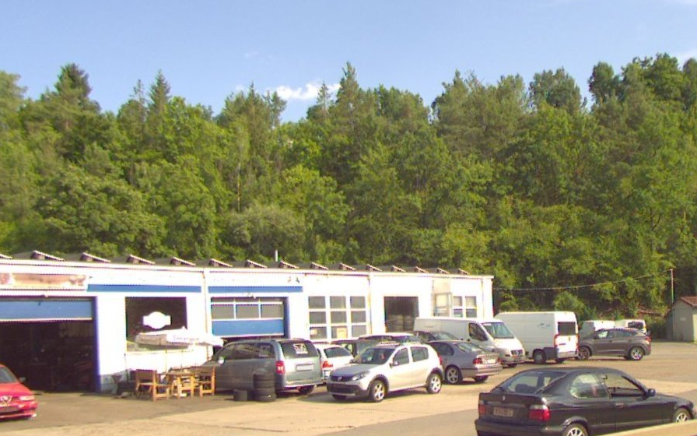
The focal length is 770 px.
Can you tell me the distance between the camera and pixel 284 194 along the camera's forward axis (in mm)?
77844

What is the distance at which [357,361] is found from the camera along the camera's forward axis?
22.3m

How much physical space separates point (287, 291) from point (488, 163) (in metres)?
49.6

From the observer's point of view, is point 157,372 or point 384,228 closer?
point 157,372

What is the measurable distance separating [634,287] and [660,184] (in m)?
8.96

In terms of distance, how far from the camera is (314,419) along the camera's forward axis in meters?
17.5

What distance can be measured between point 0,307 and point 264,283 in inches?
393

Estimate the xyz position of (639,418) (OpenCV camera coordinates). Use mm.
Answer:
(4615, 3037, 11703)

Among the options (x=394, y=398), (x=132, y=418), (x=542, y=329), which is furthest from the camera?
(x=542, y=329)

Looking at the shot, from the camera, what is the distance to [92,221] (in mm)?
63118

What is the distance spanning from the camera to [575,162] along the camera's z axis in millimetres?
76886

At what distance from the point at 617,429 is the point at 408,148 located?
62.8 metres

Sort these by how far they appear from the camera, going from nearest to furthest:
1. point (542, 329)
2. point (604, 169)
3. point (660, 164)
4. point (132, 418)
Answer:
point (132, 418) < point (542, 329) < point (660, 164) < point (604, 169)

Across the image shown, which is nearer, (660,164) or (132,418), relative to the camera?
(132,418)

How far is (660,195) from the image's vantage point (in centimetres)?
6722

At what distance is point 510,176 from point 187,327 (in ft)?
184

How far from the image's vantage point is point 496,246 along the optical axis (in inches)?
2981

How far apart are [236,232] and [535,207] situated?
28.5 metres

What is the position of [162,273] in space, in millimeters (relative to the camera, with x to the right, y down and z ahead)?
(-6697, 1968, 28462)

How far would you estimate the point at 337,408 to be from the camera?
1988cm

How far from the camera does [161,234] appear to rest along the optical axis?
6740 cm

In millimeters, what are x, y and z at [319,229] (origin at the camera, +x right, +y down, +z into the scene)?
(-2454, 1005, 67294)

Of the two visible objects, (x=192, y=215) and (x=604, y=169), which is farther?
(x=604, y=169)
